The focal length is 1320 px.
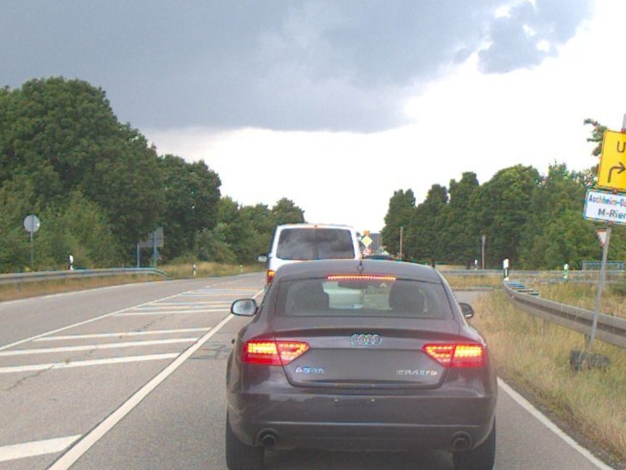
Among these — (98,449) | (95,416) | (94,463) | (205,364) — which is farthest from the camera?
(205,364)

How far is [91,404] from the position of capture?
12.7 metres

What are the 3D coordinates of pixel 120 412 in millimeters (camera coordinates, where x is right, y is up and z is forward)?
(-1773, -1552, 12157)

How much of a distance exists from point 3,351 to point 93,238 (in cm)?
5049

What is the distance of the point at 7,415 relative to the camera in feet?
38.9

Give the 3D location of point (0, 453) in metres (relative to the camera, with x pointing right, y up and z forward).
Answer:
(-2.27, -1.52, 9.63)

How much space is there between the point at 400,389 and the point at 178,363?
387 inches

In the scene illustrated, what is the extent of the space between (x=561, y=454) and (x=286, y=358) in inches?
108

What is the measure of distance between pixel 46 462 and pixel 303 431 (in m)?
2.32

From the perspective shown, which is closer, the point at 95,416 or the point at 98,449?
the point at 98,449

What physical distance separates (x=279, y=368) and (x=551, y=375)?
21.4ft

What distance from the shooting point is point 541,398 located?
13.3m

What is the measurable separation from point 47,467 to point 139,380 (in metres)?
5.97

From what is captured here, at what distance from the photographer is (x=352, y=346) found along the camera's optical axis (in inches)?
314

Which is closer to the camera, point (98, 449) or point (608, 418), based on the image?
point (98, 449)

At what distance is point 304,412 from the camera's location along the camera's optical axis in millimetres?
7902

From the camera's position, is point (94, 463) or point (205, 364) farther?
point (205, 364)

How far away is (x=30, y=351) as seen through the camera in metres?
19.3

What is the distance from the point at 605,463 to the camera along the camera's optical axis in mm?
9472

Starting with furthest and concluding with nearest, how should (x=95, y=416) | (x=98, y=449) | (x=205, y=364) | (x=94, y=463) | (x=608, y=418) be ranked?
(x=205, y=364), (x=95, y=416), (x=608, y=418), (x=98, y=449), (x=94, y=463)

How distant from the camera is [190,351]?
1971 cm

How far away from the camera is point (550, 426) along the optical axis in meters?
11.5

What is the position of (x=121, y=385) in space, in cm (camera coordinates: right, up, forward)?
(-212, -158, 1461)
